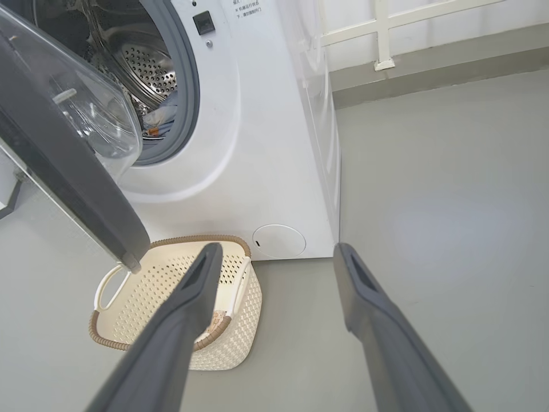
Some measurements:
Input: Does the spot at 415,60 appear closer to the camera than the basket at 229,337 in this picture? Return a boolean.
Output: False
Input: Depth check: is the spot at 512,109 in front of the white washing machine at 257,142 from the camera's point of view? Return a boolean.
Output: False
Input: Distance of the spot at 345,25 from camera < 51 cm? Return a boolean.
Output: False
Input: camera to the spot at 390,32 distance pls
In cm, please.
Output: Roughly 104.4 cm.
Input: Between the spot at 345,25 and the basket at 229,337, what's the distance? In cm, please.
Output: Roughly 108.5 cm.
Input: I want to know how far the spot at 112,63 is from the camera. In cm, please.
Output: Roughly 67.5 cm.
